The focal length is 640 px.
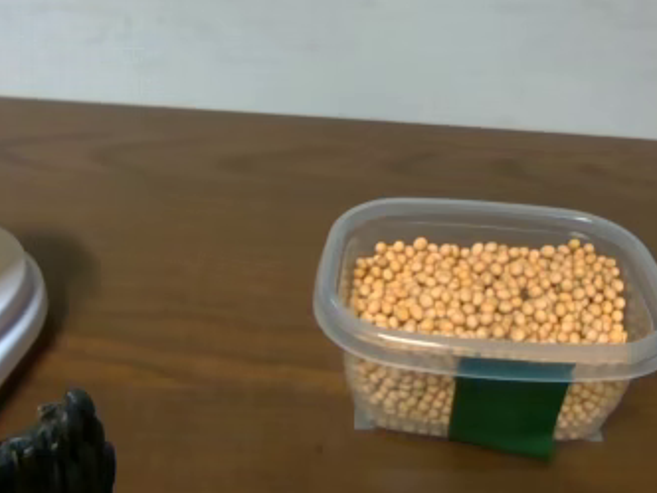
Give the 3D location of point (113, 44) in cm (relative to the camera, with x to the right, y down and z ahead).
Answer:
(-19.2, -18.4, 60.3)

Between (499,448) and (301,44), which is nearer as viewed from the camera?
(499,448)

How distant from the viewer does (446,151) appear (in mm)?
559

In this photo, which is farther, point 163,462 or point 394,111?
point 394,111

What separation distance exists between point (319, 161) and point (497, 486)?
1.083 ft

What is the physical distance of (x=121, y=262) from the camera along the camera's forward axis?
0.426 m

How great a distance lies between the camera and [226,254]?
0.430m

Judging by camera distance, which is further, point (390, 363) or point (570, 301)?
point (570, 301)

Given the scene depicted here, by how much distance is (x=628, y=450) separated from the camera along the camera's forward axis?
0.288m

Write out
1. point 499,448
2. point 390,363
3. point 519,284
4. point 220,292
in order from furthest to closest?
point 220,292
point 519,284
point 499,448
point 390,363

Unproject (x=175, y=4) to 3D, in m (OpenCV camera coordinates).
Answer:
(-0.133, -0.213, 0.577)

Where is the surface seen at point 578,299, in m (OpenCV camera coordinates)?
(0.121, 0.026, 0.298)

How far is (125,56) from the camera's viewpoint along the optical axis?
60.8 cm

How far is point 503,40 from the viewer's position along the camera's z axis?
557 mm

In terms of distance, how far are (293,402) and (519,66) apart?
0.395 meters

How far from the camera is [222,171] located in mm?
527

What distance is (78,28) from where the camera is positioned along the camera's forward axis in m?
0.598

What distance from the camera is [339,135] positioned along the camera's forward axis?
587 mm

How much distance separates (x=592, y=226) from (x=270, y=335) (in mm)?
185

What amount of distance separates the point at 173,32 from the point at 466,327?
431mm

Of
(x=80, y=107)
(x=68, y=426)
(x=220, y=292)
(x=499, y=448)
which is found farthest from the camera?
(x=80, y=107)

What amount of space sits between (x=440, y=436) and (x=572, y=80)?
40.2 centimetres

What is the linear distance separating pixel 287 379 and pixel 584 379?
0.152 m
